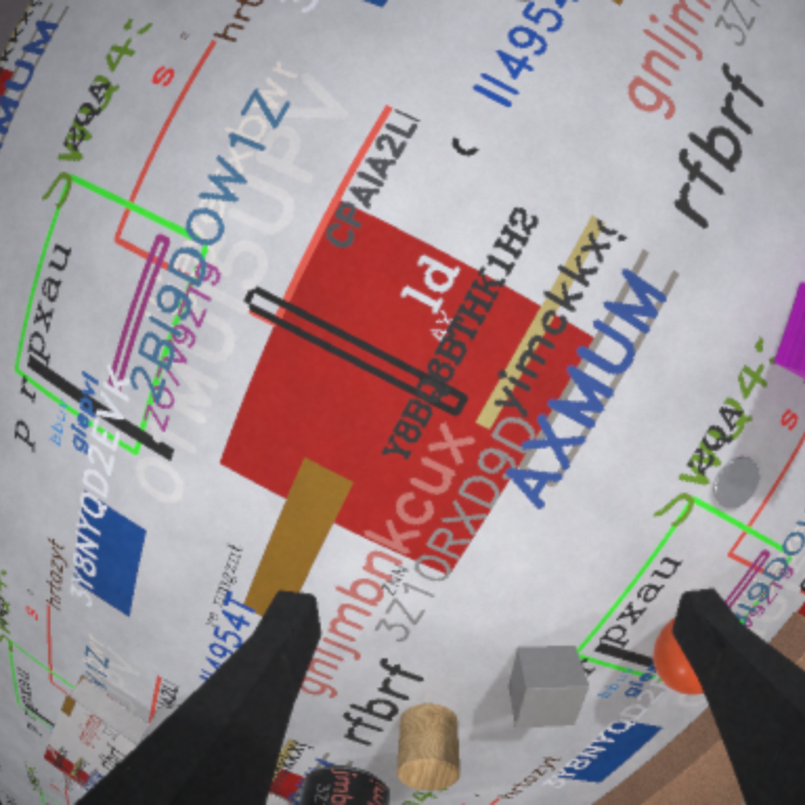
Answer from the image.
I need to move sideways to line up with the cylinder near (x=428, y=747), and the move is 0.9 inches to the left.
The fingertips would draw level with the box near (x=699, y=745) after a forward move of 3.2 inches.
The approach depth from the fingertips to the cylinder near (x=428, y=747) is about 2.3 inches.
From where the picture was taken, the cube near (x=548, y=686) is about 7.1 inches away.
To reach the point at (x=653, y=9), the hand has to go right.
Out of the point at (x=401, y=95) and the coin, the TCP is closer to the coin.
From the lens, the point at (x=575, y=787) is about 9.6 inches away.
